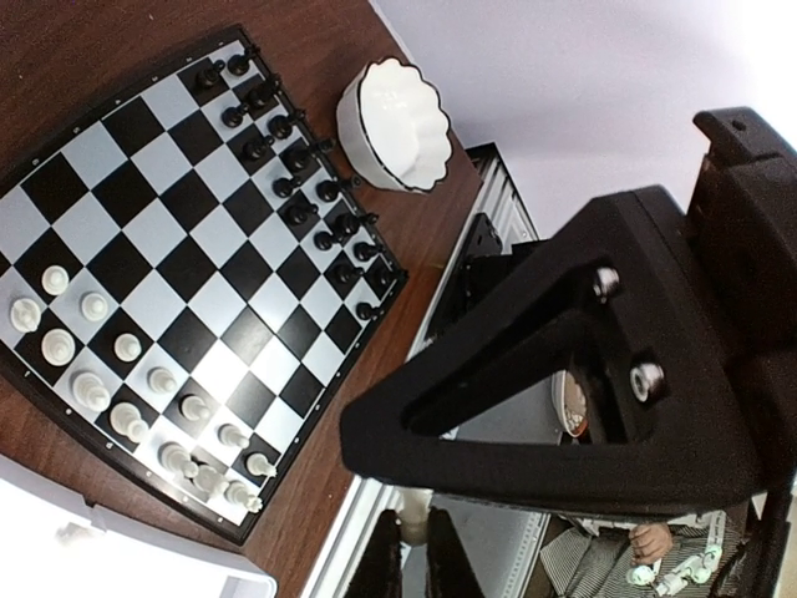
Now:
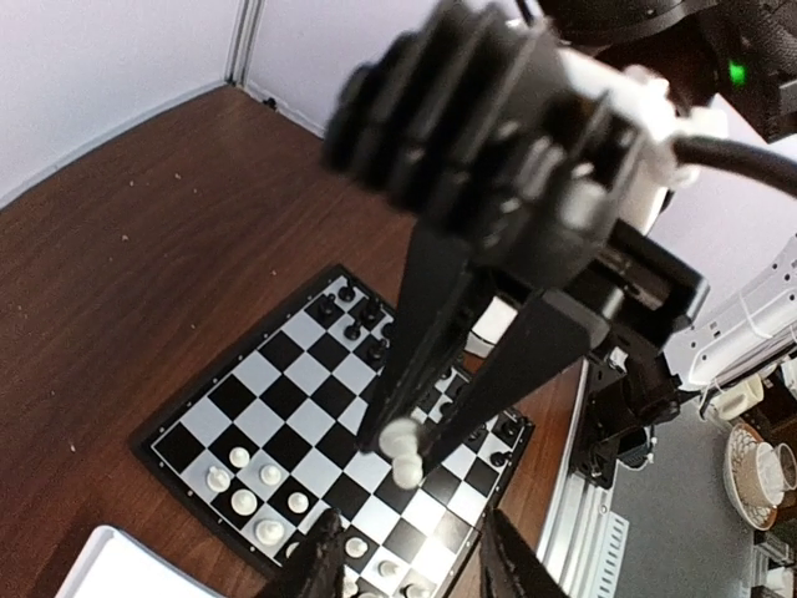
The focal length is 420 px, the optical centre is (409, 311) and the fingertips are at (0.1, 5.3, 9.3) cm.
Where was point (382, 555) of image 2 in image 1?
[224, 416]
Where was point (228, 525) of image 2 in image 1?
[38, 379]
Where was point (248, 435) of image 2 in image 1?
[70, 247]
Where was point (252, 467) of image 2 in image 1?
[71, 295]
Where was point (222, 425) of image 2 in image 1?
[36, 230]
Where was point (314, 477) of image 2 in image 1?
[150, 311]
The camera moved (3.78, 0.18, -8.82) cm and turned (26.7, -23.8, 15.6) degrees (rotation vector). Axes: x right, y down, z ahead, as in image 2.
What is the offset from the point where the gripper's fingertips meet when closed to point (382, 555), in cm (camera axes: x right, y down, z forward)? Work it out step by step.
In image 1: (224, 416)
Lens distortion: too large to triangulate
Depth by eye ≈ 30.1 cm
Right of the camera ≈ -2.2 cm
Down from the camera ≈ 19.8 cm
From the fingertips = (right, down, depth) - fingertips = (-2.2, 19.8, 30.1) - (0.1, 5.3, 9.3) = (-2.3, 14.5, 20.8) cm
Is that point where the fingertips would close? no
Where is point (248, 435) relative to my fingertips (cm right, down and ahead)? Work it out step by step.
In image 1: (70, 247)
Lens distortion: too large to triangulate
Depth by eye ≈ 31.3 cm
Right of the camera ≈ -13.1 cm
Down from the camera ≈ 10.1 cm
From the fingertips = (right, down, depth) - fingertips = (-13.1, 10.1, 31.3) - (0.1, 5.3, 9.3) = (-13.2, 4.8, 22.0) cm
Is that point where the fingertips would close? no
